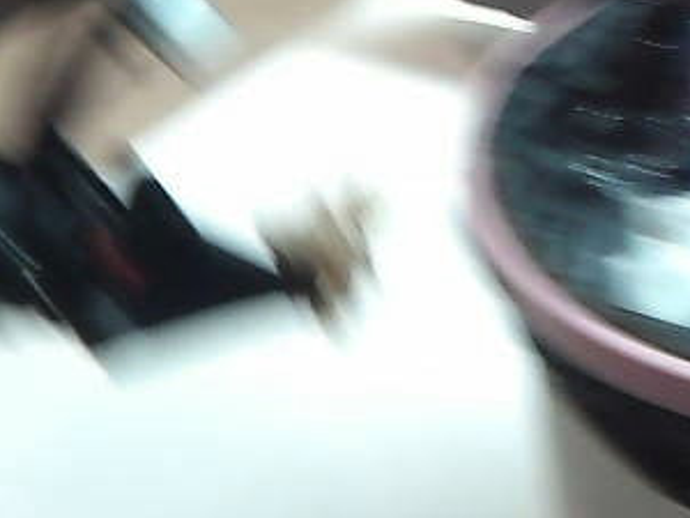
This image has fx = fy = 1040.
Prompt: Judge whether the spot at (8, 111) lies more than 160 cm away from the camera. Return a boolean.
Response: True

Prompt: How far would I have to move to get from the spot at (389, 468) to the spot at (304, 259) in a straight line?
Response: About 24.8 cm apart.

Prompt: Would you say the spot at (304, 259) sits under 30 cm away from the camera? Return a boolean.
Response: False

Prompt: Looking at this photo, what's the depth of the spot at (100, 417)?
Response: 65.3 cm or so.

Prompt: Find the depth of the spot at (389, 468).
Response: It's roughly 58.1 cm from the lens.

